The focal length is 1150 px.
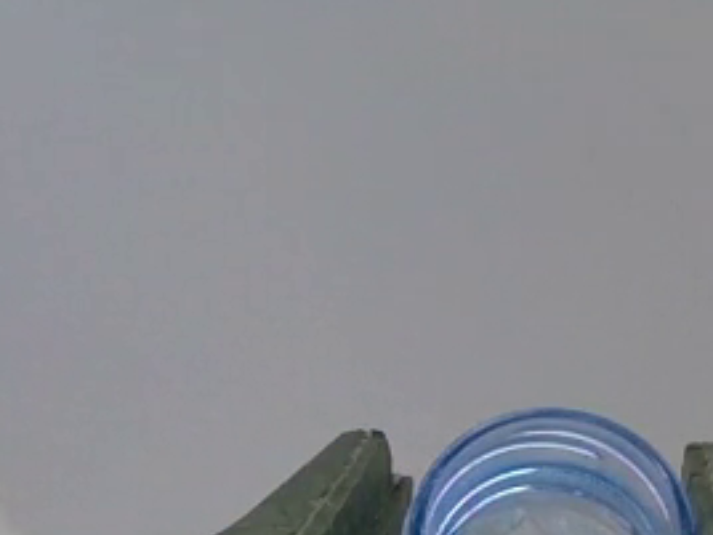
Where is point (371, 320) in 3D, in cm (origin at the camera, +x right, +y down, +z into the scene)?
(1.1, 3.1, 66.7)

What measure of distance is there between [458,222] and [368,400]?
0.418ft

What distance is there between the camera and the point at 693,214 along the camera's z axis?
0.607 meters

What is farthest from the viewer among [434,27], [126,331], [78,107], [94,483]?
[94,483]

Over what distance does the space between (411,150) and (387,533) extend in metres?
0.503

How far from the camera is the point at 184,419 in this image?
2.347ft

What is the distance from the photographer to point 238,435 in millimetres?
715

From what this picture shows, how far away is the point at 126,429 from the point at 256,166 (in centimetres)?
19.5

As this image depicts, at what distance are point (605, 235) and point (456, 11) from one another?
144 millimetres

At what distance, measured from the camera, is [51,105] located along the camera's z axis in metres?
0.641

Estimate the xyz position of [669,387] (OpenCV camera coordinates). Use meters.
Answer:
(0.183, 0.070, 0.654)

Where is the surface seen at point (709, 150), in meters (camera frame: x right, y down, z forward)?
(0.186, -0.063, 0.591)

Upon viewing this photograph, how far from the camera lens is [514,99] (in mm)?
597

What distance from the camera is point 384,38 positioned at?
0.595 meters

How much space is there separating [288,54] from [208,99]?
0.050 m

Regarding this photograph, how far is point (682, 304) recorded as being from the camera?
0.631 metres

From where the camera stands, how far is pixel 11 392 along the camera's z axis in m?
0.726

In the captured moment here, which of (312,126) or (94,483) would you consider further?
(94,483)

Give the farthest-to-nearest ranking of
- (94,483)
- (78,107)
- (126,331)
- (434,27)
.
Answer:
(94,483) → (126,331) → (78,107) → (434,27)

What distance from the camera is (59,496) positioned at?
75.4cm

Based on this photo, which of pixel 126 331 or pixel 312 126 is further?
pixel 126 331

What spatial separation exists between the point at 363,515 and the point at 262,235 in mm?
542
